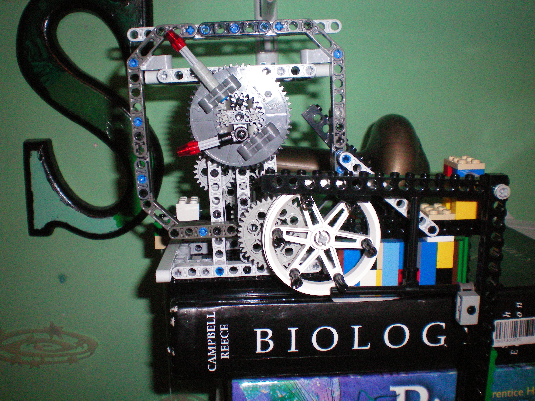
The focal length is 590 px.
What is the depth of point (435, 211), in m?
0.352
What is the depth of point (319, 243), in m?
0.308
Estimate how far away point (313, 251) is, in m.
0.308
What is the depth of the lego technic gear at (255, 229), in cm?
32.8
